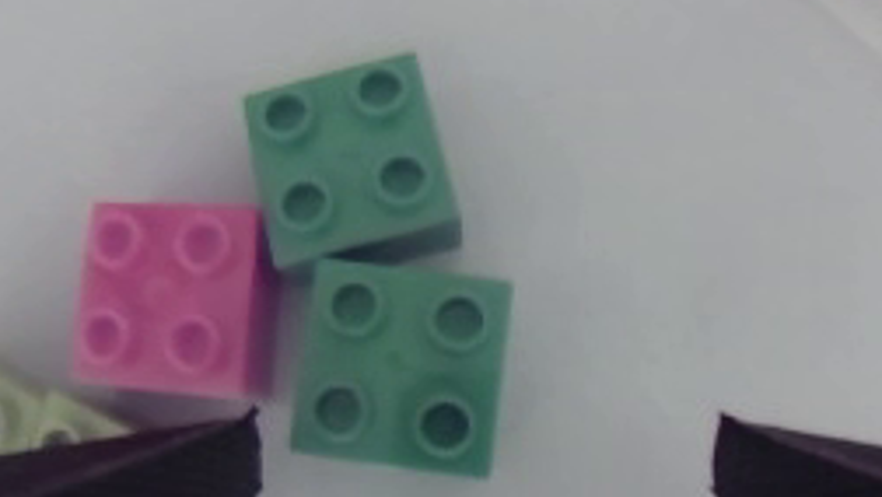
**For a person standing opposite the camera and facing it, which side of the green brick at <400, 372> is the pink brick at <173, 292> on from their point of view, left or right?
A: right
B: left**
A

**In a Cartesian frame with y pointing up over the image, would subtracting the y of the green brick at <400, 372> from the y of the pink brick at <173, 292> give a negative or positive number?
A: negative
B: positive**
B

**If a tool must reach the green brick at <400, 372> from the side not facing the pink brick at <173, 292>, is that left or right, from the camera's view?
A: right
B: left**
A

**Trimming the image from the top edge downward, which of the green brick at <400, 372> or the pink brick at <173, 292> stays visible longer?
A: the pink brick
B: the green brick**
B

